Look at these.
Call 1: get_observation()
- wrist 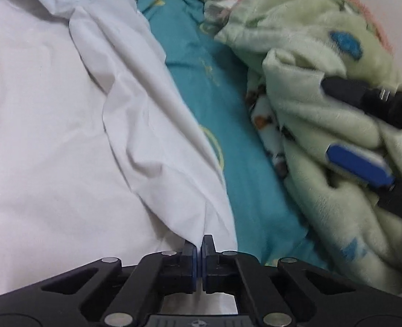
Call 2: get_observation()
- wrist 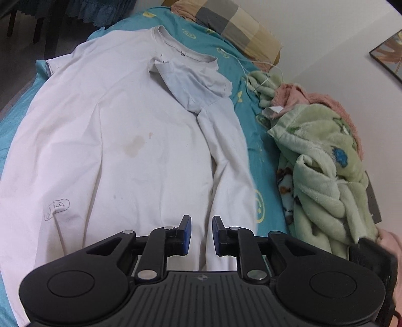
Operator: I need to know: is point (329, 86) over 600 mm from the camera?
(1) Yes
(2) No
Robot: 1
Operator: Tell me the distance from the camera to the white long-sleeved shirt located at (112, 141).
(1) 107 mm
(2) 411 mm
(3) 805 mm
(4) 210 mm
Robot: 4
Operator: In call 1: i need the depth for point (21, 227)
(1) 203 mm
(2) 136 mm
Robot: 2
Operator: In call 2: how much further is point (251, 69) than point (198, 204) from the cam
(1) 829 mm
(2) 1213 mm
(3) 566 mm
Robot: 3
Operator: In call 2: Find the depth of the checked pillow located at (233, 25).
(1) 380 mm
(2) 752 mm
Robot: 2
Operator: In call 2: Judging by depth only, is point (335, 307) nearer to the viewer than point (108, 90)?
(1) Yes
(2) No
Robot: 1
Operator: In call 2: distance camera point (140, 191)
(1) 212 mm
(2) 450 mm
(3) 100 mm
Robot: 1
